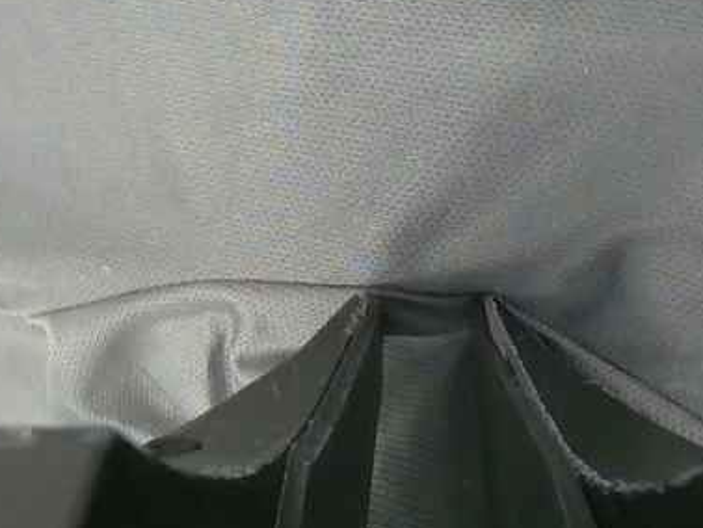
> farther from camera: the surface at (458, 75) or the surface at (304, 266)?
The surface at (304, 266)
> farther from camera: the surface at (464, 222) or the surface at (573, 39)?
The surface at (464, 222)
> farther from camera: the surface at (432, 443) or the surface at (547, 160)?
The surface at (432, 443)
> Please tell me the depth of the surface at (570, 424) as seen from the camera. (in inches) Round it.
3 in
